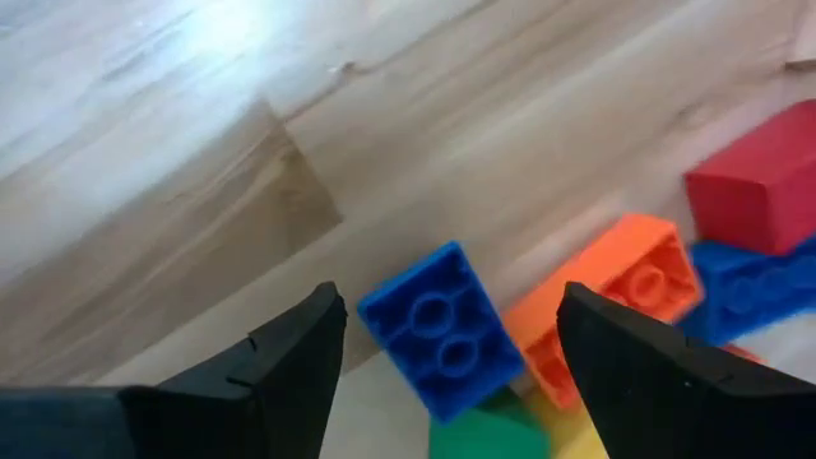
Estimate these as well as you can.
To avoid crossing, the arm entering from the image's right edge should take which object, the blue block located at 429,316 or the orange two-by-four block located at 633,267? the orange two-by-four block
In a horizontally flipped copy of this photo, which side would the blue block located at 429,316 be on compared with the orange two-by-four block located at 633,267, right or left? right
